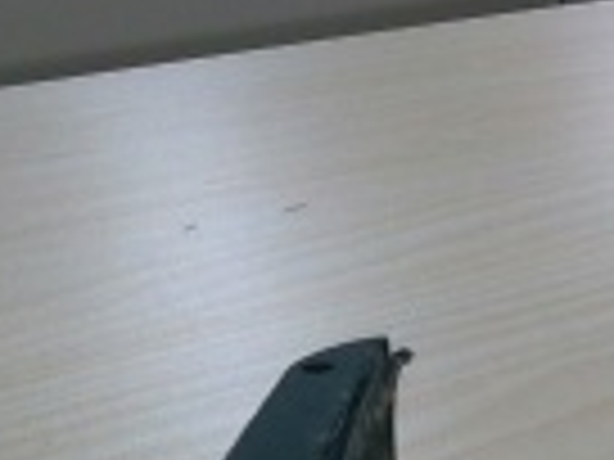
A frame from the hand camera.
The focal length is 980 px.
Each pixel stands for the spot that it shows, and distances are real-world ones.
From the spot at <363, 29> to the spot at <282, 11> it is 13.2 cm.
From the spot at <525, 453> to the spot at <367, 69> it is 29.8 cm.
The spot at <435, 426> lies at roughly 21.2 cm from the camera.
